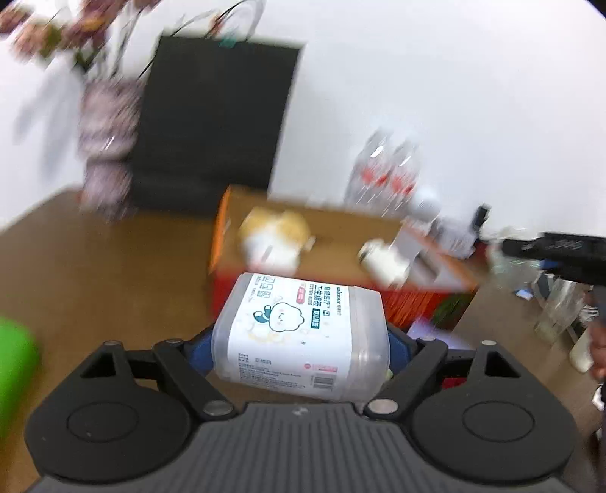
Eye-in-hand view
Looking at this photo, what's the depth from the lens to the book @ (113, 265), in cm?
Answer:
I don't see the book anywhere in the frame.
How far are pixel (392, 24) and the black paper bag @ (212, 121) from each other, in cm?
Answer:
43.8 cm
